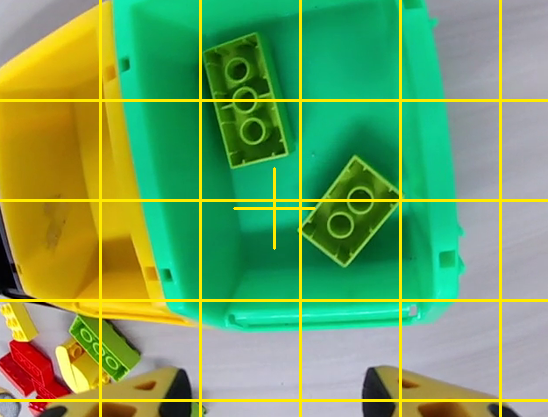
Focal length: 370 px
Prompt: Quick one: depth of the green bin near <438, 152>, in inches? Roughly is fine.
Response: 4 inches

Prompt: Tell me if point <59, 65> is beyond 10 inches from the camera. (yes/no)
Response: no

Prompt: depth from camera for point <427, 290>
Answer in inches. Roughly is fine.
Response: 5 inches

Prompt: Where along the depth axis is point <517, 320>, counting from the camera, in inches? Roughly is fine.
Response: 7 inches

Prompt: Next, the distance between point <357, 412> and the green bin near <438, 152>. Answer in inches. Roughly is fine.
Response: 8 inches

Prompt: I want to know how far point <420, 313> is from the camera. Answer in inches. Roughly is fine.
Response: 6 inches

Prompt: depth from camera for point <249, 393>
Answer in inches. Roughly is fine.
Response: 10 inches

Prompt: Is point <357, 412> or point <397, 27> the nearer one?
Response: point <397, 27>

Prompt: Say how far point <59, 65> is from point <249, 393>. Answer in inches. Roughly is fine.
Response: 10 inches

